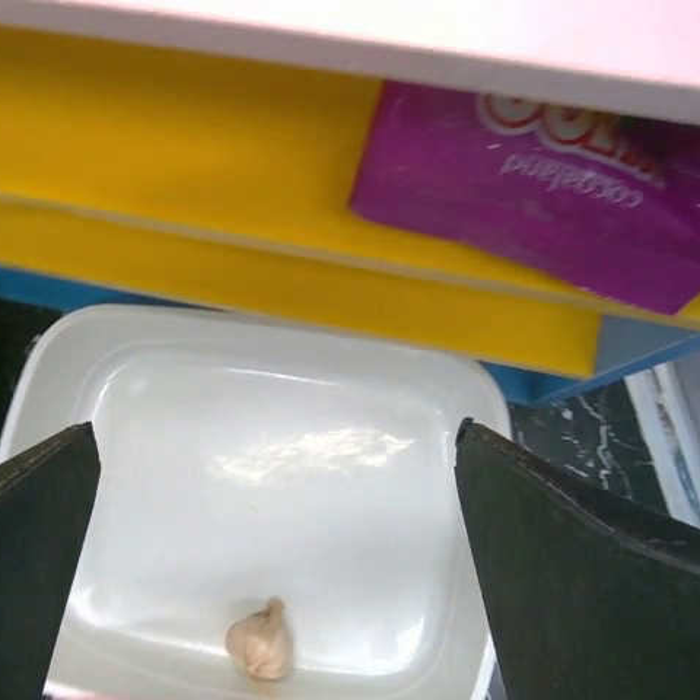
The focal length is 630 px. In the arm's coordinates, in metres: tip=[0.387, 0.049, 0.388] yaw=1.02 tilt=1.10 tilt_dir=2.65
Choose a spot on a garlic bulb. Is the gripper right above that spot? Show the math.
Garlic bulb: at (257, 638)
Where the gripper would land: (327, 482)
Error right in the image ≈ -0.051 m
Error up in the image ≈ -0.110 m
Image right, in the arm's axes = (cos(yaw), sin(yaw)) = (cos(1.02), sin(1.02)) = (0.523, 0.852)
Image up, in the arm's axes = (-sin(yaw), cos(yaw)) = (-0.852, 0.523)
Move = error right × image right + error up × image up = -0.051 × (0.523, 0.852) + (-0.110) × (-0.852, 0.523) = (0.067, -0.101) m
Target = tip + move = (0.387, 0.049) + (0.067, -0.101) = (0.454, -0.052) m
Length of the move = √(0.067² + (-0.101)²) = 0.121 m
Lined up (within 0.02 m)? 0.121 ≥ 0.02, so no
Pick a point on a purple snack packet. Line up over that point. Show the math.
Purple snack packet: at (601, 197)
Where the gripper would land: (327, 482)
Error right in the image ≈ 0.100 m
Error up in the image ≈ 0.076 m
Image right, in the arm's axes = (cos(yaw), sin(yaw)) = (cos(1.02), sin(1.02)) = (0.523, 0.852)
Image up, in the arm's axes = (-sin(yaw), cos(yaw)) = (-0.852, 0.523)
Move = error right × image right + error up × image up = 0.100 × (0.523, 0.852) + 0.076 × (-0.852, 0.523) = (-0.012, 0.125) m
Target = tip + move = (0.387, 0.049) + (-0.012, 0.125) = (0.375, 0.174) m
Length of the move = √((-0.012)² + 0.125²) = 0.126 m
Lined up before the move (within 0.02 m)? 0.126 ≥ 0.02, so no
